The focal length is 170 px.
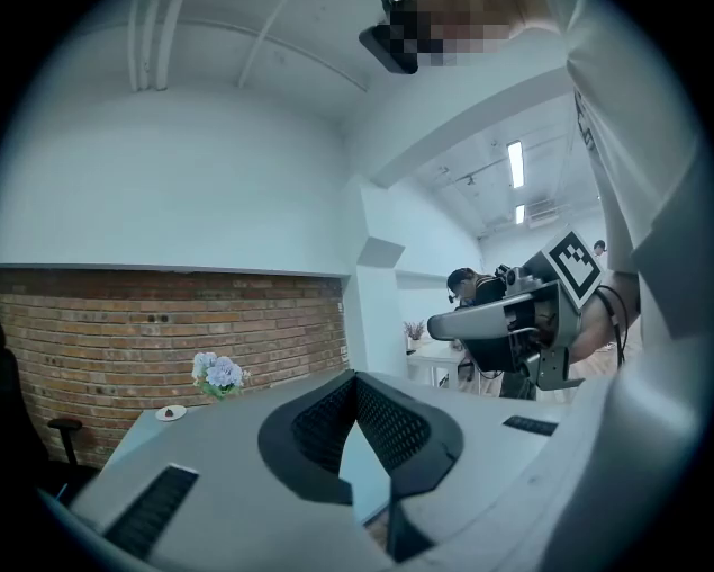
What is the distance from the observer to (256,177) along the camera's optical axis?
81.0 centimetres

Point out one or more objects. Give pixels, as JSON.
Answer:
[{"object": "brick wall", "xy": [165, 333]}]

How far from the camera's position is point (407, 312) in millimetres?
1763

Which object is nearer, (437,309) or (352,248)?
(352,248)

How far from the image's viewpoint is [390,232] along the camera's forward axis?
1174 mm

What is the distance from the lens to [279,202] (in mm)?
888

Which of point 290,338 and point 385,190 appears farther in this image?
point 385,190

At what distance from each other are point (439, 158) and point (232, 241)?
106.79 inches

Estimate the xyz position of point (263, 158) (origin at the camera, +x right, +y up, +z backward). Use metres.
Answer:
(-0.593, 0.812, -0.848)

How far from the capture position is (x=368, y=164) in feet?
3.831

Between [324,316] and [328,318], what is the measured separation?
0.121 feet

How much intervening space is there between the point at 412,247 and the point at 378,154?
98.5cm

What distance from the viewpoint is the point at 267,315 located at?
2.875 feet

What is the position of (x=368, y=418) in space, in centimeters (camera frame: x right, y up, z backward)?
(0.7, -7.9, -8.7)

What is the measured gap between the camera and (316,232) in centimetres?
102.8

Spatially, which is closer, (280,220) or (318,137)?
(280,220)

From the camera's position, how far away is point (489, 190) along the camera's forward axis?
9.114ft

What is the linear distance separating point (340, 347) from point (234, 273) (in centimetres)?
81.1
